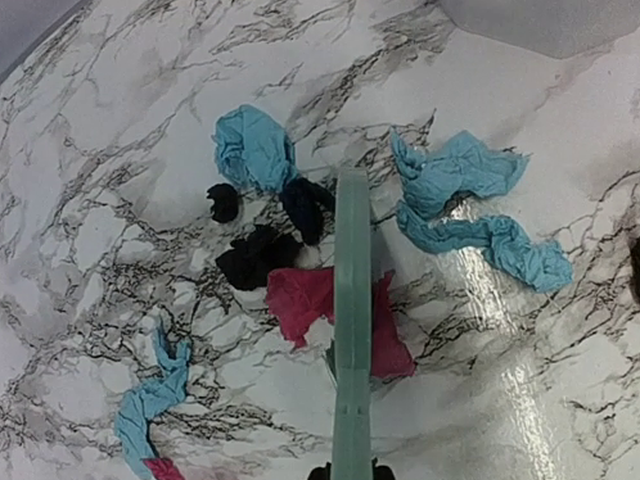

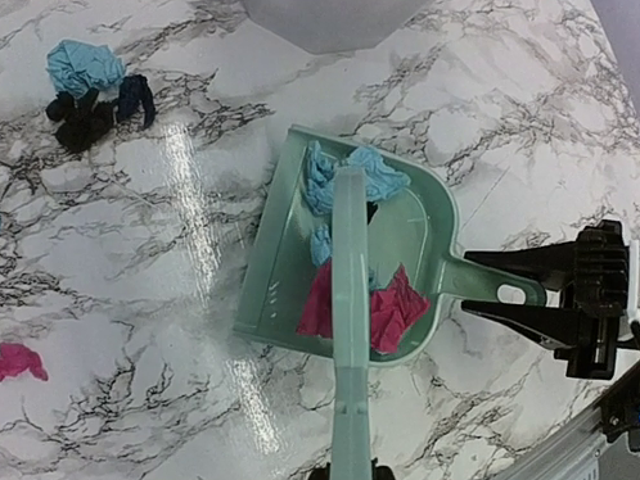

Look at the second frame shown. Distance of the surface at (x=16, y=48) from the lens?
269 mm

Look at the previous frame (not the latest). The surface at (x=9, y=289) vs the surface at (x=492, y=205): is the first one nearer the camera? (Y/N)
N

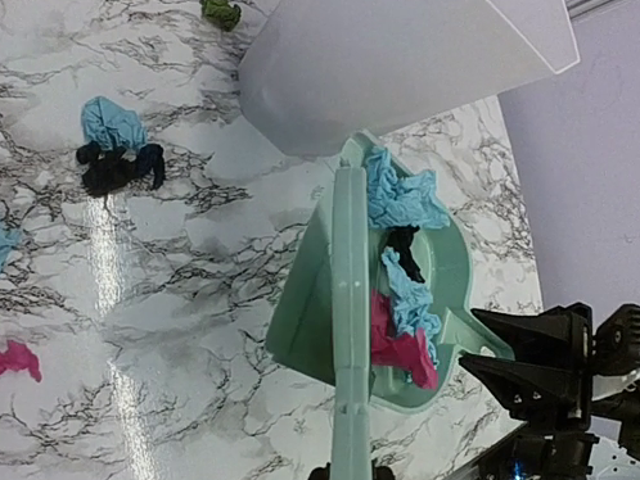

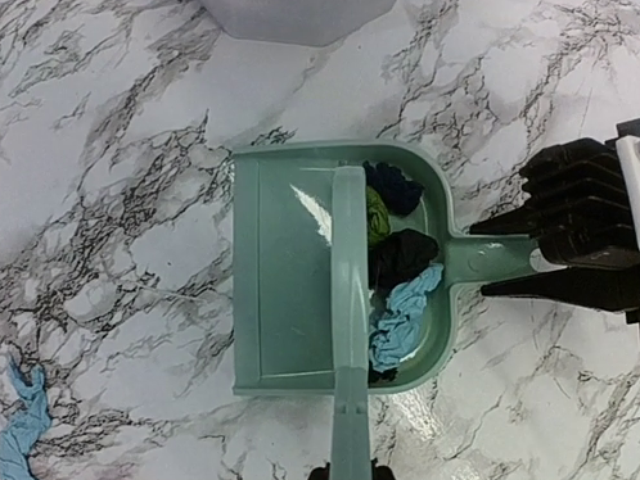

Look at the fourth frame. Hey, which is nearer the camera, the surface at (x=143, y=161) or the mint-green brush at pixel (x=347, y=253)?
The mint-green brush at pixel (x=347, y=253)

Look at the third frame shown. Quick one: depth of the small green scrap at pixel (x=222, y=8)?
430 mm

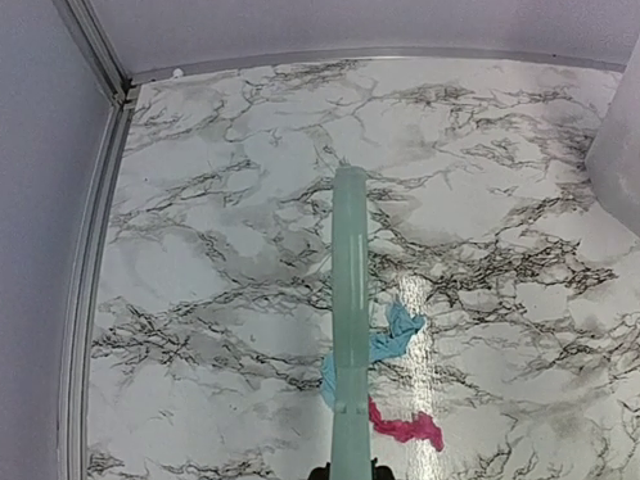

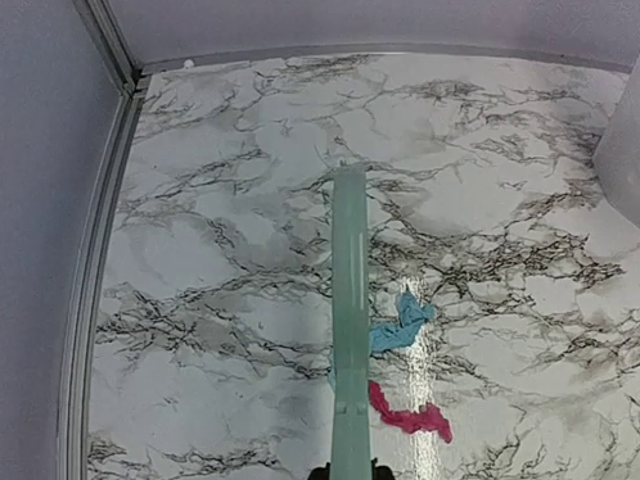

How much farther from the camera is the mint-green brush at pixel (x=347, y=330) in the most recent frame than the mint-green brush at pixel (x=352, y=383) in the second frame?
32 mm

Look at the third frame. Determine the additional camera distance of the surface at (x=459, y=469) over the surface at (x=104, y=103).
175 mm

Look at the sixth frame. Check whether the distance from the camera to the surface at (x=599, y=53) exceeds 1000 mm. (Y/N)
N

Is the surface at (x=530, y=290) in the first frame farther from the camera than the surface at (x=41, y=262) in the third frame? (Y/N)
N

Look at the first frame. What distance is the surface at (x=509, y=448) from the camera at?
196 mm

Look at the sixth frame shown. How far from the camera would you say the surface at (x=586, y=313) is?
364 mm

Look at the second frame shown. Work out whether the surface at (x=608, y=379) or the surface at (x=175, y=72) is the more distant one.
The surface at (x=175, y=72)

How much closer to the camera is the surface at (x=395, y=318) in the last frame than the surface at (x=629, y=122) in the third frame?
236 mm

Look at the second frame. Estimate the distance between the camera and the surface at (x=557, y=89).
454 mm

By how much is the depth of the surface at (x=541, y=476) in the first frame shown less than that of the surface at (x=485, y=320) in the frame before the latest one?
188 mm

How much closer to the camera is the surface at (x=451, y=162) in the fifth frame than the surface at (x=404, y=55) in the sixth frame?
76 mm

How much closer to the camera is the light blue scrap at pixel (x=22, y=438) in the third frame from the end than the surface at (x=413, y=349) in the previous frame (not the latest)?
143 mm

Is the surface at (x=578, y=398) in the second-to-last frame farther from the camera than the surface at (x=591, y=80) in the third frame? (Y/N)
N

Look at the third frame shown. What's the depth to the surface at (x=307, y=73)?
344 mm

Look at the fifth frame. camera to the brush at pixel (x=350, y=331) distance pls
133 mm

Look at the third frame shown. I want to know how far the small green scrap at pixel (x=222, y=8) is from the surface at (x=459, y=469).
658 mm

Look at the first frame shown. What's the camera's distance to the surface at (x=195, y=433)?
252 mm

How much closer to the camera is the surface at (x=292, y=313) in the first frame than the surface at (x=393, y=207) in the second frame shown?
63 mm

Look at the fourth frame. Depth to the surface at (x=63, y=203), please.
253 mm

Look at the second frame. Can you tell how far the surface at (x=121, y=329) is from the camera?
278 mm

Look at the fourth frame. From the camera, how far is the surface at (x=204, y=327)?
249 mm

